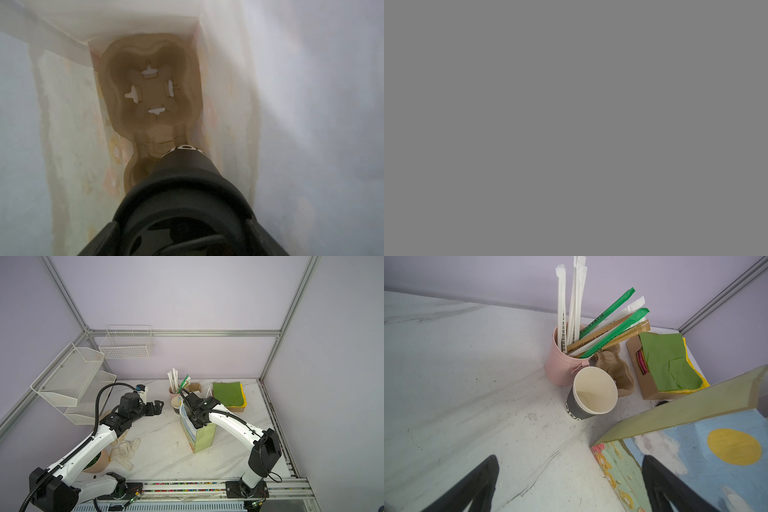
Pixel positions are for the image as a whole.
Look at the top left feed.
<question>Report the distance the pulp carrier at (151, 91) lies ahead of the fingertips along the gripper's heading. [cm]</question>
<answer>Moving straight along its axis, the tool tip reaches the level of the pulp carrier at (151, 91) after 15.5 centimeters.</answer>
<question>Using the camera on my hand, how far up or down is the pulp carrier at (151, 91) from where I point? [cm]</question>
<answer>Aligning the fingers with the pulp carrier at (151, 91), as seen in the wrist camera, takes a vertical move of 3.4 centimeters up.</answer>
<question>Camera distance of the lid at (182, 250)? [cm]</question>
<answer>From the lens, the lid at (182, 250) is about 8.2 centimeters away.</answer>
<question>Give the horizontal offset in the image from the fingertips to the pulp carrier at (151, 91). [cm]</question>
<answer>The off-center distance of the pulp carrier at (151, 91) from the gripper centerline is 3.5 centimeters left.</answer>
<question>In the left-right direction, how far is the lid at (182, 250) from the fingers? [cm]</question>
<answer>In the left-right direction, the lid at (182, 250) is displaced from the claw by 0.2 centimeters right.</answer>
